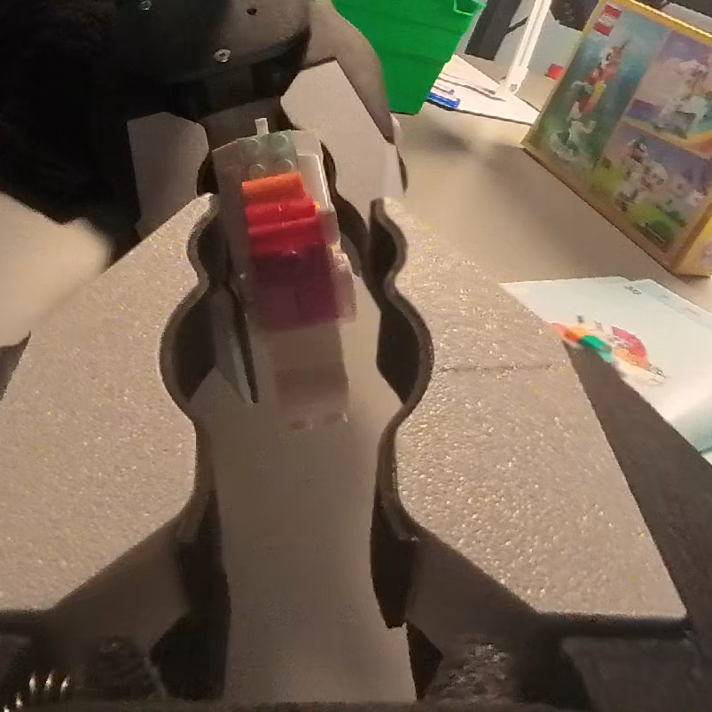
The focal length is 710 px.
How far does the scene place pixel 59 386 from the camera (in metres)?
0.087

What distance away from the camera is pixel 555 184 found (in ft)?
1.906

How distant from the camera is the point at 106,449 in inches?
3.14

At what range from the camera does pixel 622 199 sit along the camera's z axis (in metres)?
0.541

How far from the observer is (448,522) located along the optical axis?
75mm

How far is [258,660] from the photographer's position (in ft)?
0.601

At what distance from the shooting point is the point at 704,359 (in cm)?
38.3

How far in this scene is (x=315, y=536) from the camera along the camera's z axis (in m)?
0.218
